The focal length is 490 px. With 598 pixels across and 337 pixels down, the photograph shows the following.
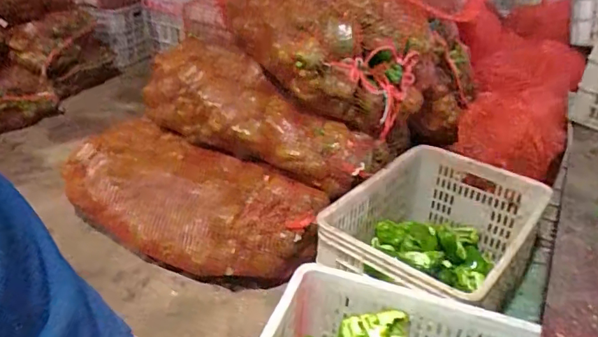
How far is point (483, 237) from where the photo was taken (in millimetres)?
1281

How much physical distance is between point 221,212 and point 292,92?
345 millimetres

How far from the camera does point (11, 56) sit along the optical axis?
6.113 ft

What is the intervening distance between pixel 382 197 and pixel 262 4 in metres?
0.610

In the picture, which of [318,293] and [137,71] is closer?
[318,293]

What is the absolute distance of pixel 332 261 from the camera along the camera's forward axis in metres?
0.987

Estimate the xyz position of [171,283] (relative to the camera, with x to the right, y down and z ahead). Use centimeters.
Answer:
(-31.7, 28.7, 121.7)

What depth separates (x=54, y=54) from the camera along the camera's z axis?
205.1cm

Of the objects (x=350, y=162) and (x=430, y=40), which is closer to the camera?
(x=350, y=162)

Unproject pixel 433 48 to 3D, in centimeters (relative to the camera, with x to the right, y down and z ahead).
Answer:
(34.6, -30.8, 126.0)

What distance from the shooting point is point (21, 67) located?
185.5cm

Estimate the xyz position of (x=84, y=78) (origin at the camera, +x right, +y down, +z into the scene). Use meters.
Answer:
(-1.000, -0.417, 2.276)

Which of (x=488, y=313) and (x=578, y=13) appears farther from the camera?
(x=578, y=13)

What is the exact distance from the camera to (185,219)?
1.220 m

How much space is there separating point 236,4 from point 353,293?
1020 millimetres

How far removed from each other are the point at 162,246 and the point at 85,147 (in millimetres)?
413

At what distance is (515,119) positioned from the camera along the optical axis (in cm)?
134.0

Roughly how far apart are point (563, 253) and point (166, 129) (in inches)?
42.84

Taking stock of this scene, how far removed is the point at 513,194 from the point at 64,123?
5.119ft

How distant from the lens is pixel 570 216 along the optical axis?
94.8 cm

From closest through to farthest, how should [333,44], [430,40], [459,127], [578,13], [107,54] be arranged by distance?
[333,44] < [430,40] < [459,127] < [578,13] < [107,54]

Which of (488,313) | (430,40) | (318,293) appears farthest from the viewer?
(430,40)

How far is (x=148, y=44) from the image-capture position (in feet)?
8.742
